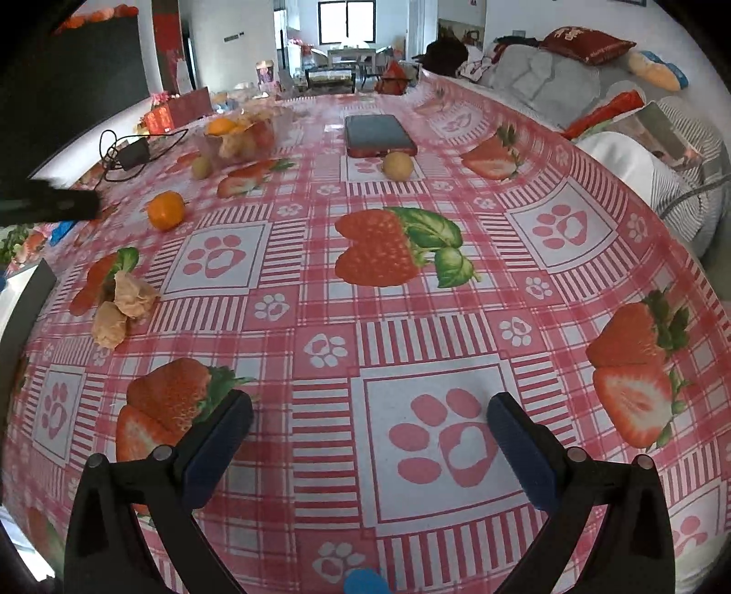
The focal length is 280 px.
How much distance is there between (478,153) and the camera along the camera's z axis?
261mm

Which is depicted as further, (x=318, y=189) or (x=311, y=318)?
(x=318, y=189)

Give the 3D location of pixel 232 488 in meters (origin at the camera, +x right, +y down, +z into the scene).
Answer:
(-0.056, 0.072, 0.089)

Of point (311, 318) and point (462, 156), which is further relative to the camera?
point (462, 156)

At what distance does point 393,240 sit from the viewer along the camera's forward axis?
0.176 metres

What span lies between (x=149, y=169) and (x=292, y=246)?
1.295 feet

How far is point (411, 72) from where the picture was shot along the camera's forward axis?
1.764m

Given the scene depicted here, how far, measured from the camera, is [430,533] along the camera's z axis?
0.261 ft

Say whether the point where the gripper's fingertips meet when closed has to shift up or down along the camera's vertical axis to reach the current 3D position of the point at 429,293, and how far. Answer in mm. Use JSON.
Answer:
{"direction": "up", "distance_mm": 46}

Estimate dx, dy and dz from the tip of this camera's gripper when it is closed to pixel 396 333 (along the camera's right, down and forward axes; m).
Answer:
(0.012, -0.026, 0.006)

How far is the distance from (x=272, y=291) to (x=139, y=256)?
0.147 m

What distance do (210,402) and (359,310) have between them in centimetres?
8.7

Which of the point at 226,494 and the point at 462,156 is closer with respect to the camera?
the point at 226,494

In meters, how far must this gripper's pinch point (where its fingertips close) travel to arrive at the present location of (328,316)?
0.042

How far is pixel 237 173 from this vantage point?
25.2 cm

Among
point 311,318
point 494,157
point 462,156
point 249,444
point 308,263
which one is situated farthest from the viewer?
point 462,156

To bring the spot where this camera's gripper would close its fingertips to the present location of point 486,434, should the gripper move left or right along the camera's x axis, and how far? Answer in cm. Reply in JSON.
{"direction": "right", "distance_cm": 4.9}

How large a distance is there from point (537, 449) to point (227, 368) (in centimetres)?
13.1

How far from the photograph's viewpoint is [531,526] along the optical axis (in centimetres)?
7.5

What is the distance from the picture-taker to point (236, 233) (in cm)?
18.4

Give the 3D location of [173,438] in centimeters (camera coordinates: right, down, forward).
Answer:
(-9.0, 5.9, 9.8)

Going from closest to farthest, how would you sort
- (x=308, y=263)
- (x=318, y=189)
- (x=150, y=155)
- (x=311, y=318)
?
1. (x=311, y=318)
2. (x=308, y=263)
3. (x=318, y=189)
4. (x=150, y=155)

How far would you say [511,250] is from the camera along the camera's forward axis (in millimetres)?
171

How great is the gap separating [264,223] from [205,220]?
0.061m

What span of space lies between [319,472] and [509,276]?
0.148m

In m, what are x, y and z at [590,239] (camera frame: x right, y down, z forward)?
(0.160, -0.052, 0.152)

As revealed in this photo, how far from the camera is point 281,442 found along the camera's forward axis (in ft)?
0.336
